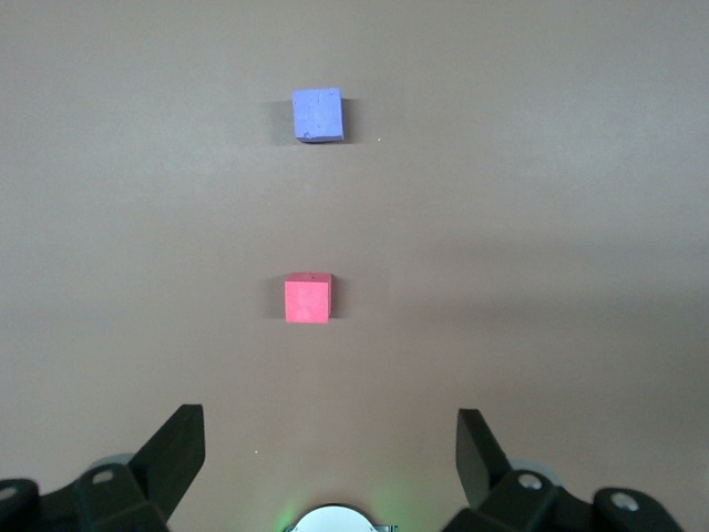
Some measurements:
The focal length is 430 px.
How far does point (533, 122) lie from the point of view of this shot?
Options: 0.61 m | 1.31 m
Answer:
0.61 m
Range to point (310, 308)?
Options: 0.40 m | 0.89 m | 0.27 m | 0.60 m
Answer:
0.60 m
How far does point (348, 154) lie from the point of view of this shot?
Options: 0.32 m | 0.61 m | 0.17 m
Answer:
0.61 m
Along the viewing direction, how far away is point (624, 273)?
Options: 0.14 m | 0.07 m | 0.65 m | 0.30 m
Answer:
0.65 m
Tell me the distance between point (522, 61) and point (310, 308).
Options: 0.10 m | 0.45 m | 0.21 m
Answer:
0.45 m
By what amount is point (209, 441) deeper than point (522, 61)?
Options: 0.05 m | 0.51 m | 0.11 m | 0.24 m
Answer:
0.11 m
